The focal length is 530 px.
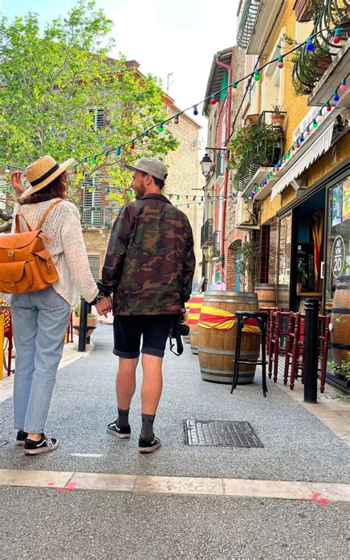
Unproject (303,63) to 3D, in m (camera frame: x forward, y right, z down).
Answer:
(6.02, 1.47, -2.47)

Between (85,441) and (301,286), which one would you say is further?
(301,286)

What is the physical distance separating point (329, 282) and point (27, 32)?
49.1ft

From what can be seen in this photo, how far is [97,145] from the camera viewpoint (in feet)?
58.7

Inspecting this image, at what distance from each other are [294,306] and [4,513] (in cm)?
729

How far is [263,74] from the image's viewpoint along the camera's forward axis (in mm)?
11273

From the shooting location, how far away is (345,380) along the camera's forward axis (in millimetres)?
5059

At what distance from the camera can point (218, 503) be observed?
2.37 meters

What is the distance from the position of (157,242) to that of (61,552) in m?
1.80

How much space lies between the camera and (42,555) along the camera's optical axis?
6.19 feet

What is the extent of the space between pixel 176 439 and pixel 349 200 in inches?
148

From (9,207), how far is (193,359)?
55.7 ft

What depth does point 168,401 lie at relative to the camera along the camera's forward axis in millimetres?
4629

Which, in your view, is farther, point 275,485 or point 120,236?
point 120,236

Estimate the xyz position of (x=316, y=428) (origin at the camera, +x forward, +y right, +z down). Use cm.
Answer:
(378, 102, 106)

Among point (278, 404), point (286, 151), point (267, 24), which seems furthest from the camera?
point (267, 24)

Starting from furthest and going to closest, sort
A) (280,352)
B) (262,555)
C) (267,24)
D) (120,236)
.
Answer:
(267,24) → (280,352) → (120,236) → (262,555)

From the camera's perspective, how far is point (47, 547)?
6.38ft

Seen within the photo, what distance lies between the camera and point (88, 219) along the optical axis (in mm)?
30297

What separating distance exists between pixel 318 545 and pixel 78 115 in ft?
57.5

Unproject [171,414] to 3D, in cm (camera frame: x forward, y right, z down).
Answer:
(412, -3, 106)

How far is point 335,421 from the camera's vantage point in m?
3.98
